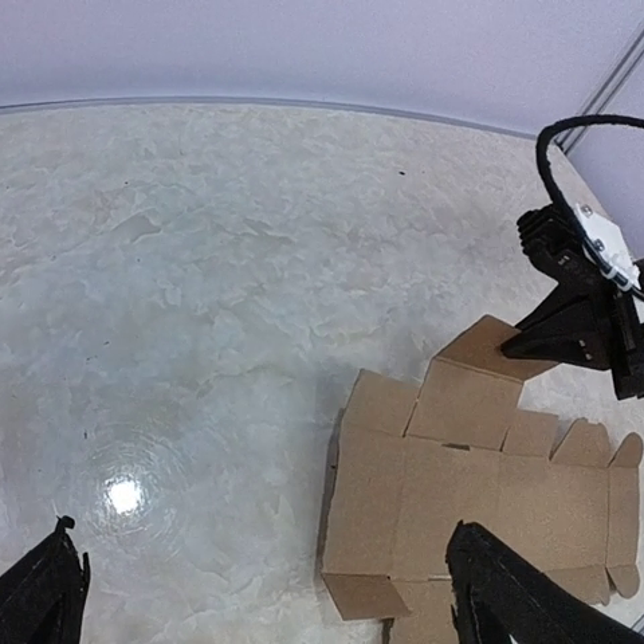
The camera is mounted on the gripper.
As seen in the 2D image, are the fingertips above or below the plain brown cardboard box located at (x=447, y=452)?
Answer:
In the 2D image, the fingertips are below the plain brown cardboard box located at (x=447, y=452).
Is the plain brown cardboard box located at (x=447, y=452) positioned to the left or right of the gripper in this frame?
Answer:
Right, judging by the image.
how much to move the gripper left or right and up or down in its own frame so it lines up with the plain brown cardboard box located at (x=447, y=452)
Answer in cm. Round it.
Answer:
It's 15 cm right and 16 cm down.
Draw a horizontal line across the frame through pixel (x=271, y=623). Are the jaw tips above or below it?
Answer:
In the frame, the jaw tips are above pixel (x=271, y=623).
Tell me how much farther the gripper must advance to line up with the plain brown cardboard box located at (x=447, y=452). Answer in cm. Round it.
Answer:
20 cm or so.
